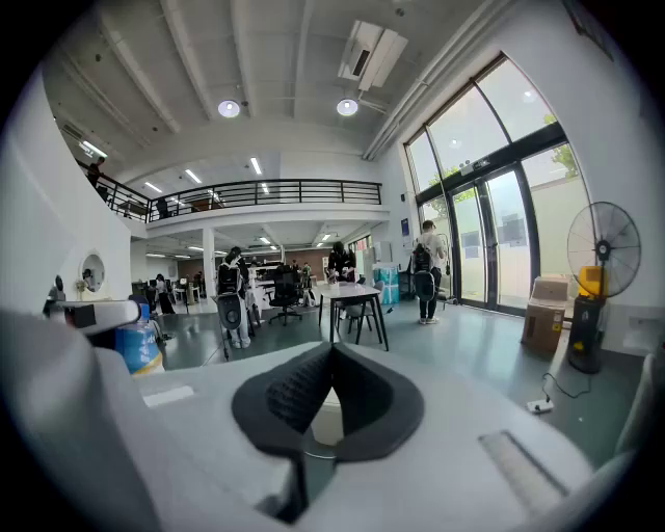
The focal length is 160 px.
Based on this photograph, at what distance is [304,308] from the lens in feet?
12.727

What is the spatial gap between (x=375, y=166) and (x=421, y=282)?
4667 millimetres

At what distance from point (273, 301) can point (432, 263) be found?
286.7 cm

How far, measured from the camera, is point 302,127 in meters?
4.178

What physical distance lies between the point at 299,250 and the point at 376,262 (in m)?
3.975

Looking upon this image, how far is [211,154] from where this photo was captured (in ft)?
11.838

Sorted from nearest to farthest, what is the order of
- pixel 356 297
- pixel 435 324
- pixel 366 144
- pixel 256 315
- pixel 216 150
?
1. pixel 356 297
2. pixel 435 324
3. pixel 256 315
4. pixel 216 150
5. pixel 366 144

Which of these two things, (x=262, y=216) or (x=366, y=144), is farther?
(x=366, y=144)

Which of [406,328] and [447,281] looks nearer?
[406,328]

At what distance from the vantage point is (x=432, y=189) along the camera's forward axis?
10.353 feet

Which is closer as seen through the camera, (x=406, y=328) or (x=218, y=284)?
(x=218, y=284)

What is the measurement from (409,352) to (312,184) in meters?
4.715

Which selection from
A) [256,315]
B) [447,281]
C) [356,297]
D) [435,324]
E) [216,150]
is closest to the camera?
[356,297]

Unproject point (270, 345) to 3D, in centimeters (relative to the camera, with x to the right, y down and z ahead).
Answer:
(-88.6, 112.8, 196.7)

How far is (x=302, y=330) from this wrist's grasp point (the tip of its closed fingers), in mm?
2621

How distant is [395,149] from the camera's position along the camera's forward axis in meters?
3.826

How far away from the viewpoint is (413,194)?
12.279 feet

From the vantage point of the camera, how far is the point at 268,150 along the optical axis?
4.083 m

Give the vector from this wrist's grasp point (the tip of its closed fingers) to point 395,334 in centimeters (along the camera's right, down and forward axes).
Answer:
(88.2, 93.0, 193.6)

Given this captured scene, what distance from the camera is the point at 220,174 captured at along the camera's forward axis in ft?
17.663

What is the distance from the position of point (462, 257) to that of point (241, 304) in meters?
4.084

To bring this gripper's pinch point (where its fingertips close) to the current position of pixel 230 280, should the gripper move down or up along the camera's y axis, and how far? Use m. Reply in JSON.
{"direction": "down", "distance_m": 0.142}

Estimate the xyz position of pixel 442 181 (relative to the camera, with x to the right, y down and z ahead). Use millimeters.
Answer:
(2432, -1888, 2861)

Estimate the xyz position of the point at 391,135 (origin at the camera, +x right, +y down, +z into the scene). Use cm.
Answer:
(163.8, -371.0, 357.5)

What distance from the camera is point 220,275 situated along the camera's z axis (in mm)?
1795

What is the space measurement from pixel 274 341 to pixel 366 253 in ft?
13.958

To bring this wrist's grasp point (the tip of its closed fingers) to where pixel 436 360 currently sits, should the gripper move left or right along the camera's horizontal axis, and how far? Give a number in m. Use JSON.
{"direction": "right", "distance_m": 1.063}
